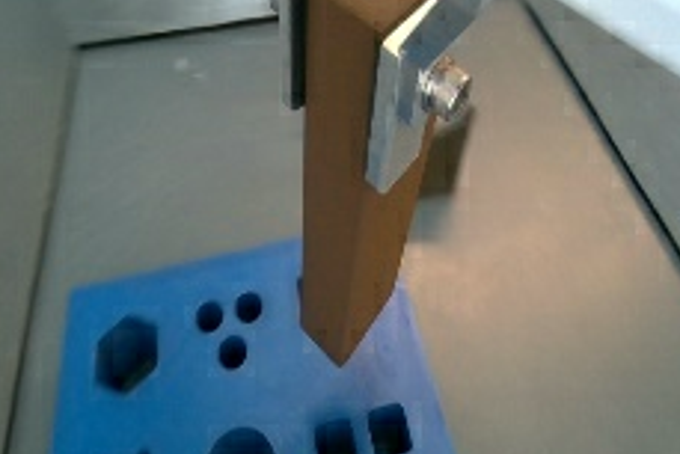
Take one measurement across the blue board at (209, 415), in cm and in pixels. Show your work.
Physical size ~ 23.0 cm
Opposite edges: (57, 415), (440, 415)
Size in pixels = 440 - 57 = 383 px
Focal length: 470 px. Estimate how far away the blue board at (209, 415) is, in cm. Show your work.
Depth = focal length * physical size / size in pixels = 470 * 23.0 / 383 = 28.2 cm
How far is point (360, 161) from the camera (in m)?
0.148
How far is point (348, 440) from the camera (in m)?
0.293
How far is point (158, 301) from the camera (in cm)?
31.5
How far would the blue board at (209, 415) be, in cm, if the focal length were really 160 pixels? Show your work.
Depth = focal length * physical size / size in pixels = 160 * 23.0 / 383 = 9.6 cm
